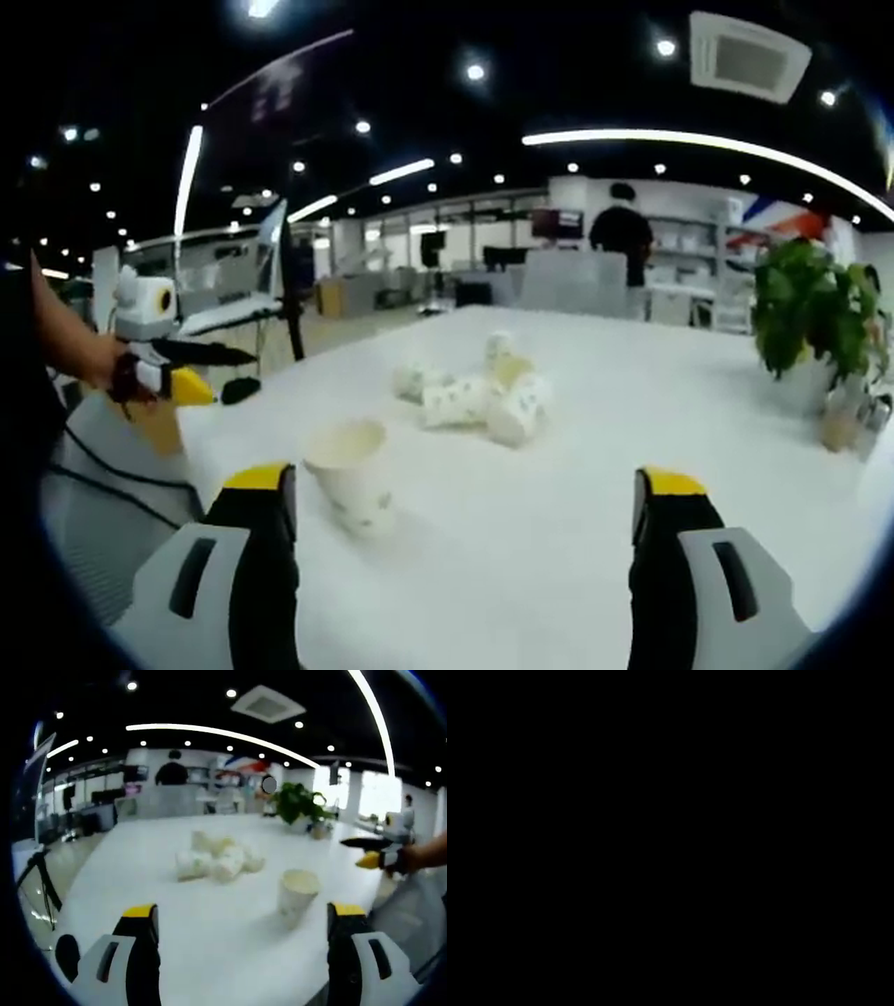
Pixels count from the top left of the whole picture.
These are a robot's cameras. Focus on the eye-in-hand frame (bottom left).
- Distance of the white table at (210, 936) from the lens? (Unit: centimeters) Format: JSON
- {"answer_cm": 20.5}
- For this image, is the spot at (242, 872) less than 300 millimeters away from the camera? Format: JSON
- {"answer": false}
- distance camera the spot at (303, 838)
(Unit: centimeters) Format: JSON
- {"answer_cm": 80.1}
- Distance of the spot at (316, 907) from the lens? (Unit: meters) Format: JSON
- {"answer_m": 0.276}
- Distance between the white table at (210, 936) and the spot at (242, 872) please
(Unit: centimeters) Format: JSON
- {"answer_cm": 22.7}
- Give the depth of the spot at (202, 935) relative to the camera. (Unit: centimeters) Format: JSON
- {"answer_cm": 20.4}
